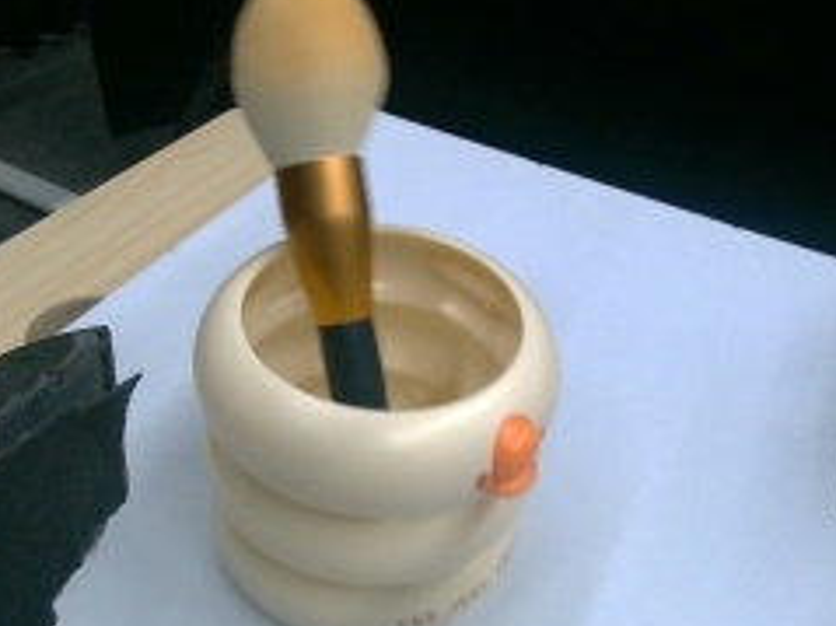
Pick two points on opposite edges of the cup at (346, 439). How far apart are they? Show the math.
Actual span ≈ 9.5 cm
Opposite edges: (210, 458), (550, 413)
Apparent span = sqrt((550 - 210)^2 + (458 - 413)^2) = 343 px
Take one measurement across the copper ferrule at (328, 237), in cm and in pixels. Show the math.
Actual span ≈ 4.3 cm
Opposite edges: (318, 163), (340, 322)
Apparent span = sqrt((340 - 318)^2 + (322 - 163)^2) = 161 px
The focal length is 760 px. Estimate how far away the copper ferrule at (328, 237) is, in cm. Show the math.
Depth = focal length * actual span / apparent span = 760 * 4.3 / 161 = 20.3 cm
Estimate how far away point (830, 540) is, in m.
0.28
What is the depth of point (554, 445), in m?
0.31
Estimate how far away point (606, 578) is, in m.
0.26
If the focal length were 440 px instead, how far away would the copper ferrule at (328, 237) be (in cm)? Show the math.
Depth = focal length * actual span / apparent span = 440 * 4.3 / 161 = 11.8 cm
